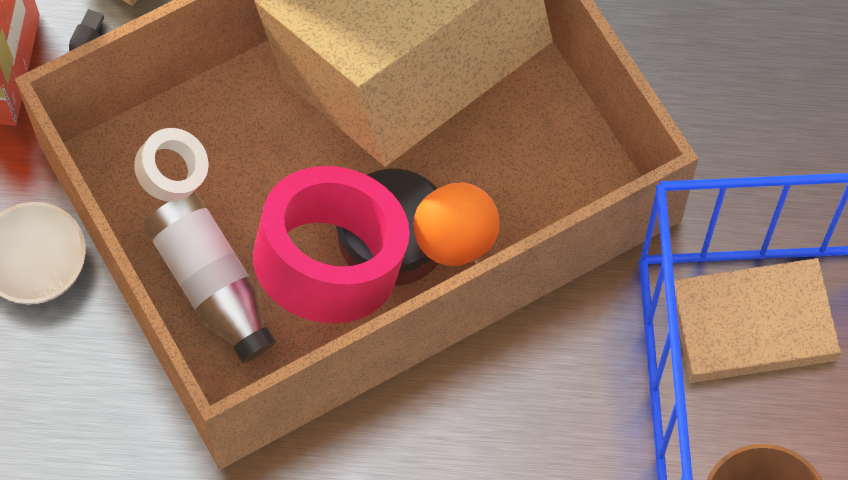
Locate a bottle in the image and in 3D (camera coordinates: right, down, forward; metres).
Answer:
(210, 274), at (-0.157, 0.025, 1.719)

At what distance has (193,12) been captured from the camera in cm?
174.3

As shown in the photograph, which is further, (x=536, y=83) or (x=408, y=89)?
(x=536, y=83)

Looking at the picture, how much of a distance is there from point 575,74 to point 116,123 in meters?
0.360

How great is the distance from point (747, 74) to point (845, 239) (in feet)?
0.509

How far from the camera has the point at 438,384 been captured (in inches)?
68.67

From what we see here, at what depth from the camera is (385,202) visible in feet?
5.591

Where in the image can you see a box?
[755, 320]

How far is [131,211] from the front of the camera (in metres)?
1.793

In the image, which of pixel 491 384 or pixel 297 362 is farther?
pixel 491 384

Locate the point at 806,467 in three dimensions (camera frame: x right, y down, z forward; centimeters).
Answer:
(26.4, 15.7, 161.5)

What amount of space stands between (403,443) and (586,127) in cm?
29.1

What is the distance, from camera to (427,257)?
5.719 feet

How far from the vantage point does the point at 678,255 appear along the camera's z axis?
177.4cm

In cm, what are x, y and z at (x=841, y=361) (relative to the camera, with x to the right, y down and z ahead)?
(31.2, 9.1, 175.1)

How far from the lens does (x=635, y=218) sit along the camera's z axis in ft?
5.660

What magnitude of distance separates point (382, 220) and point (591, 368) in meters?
0.196

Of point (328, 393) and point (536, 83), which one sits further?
point (536, 83)

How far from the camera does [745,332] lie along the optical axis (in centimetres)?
173.8
